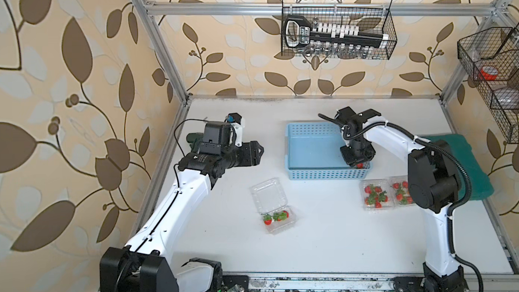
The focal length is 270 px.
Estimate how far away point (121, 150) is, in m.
0.889
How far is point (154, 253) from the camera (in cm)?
41.6
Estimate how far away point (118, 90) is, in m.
0.845
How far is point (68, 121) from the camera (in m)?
0.662
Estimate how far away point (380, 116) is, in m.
0.734
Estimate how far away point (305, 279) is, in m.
0.785
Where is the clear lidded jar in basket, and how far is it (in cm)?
(500, 98), 73.6 cm
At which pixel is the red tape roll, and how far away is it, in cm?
(487, 73), 82.9 cm
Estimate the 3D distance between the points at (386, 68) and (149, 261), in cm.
105.3
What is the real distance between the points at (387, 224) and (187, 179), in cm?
65.3
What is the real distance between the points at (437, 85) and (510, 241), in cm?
65.7
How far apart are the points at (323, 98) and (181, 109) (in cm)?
65.6
